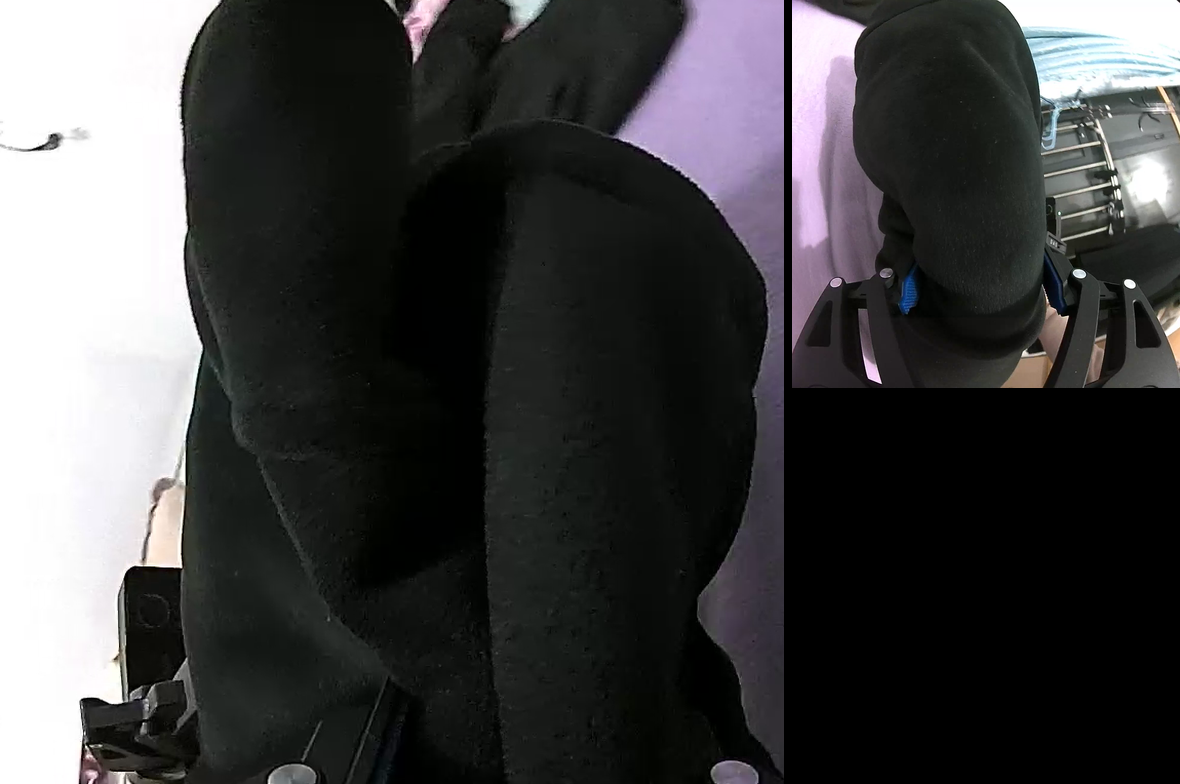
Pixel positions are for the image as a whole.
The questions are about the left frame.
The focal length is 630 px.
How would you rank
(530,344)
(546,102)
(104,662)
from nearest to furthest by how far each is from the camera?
1. (530,344)
2. (546,102)
3. (104,662)

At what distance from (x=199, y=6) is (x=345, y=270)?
4.082 feet

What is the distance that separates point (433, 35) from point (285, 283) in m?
0.718

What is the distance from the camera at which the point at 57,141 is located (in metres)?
1.355

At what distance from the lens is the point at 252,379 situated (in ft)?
0.323

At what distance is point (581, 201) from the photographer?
0.322 feet

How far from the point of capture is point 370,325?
99 mm

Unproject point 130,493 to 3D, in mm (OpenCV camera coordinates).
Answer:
(-857, 293, 1931)

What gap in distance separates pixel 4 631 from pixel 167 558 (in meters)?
0.628

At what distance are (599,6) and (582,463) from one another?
490 mm

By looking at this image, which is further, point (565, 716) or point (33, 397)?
point (33, 397)

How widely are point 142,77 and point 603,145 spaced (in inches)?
55.08

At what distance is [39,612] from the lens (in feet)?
5.542

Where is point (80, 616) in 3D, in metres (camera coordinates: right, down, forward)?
(-0.997, 0.635, 1.723)

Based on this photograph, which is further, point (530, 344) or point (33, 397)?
point (33, 397)

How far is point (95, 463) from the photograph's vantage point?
193.3 centimetres

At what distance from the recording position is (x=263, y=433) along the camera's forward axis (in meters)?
0.099

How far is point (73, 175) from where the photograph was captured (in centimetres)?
147.0

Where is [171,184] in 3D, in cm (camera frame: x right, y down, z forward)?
(-56.7, -53.8, 149.2)

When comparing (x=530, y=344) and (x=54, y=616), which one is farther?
(x=54, y=616)

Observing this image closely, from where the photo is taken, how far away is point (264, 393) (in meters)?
0.098

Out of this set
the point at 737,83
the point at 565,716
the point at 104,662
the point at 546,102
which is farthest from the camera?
the point at 104,662

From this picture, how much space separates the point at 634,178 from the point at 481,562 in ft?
0.230
